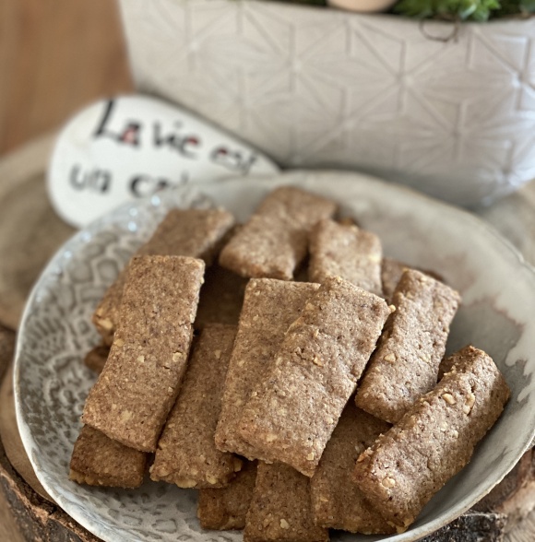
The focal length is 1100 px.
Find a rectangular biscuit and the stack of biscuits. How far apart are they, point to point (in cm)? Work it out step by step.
Rectangular biscuit: pixel (313, 375), depth ≈ 35.8 cm
Stack of biscuits: pixel (284, 375), depth ≈ 35.6 cm
Offset in the image plane ≈ 0.9 cm
Depth offset = 35.8 - 35.6 = 0.2 cm
Straight-line distance = √(offset in the image plane² + depth offset²) = √(0.9² + 0.2²) = 0.9 cm
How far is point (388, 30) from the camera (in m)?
0.437
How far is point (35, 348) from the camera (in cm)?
41.5
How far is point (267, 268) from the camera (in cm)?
41.0
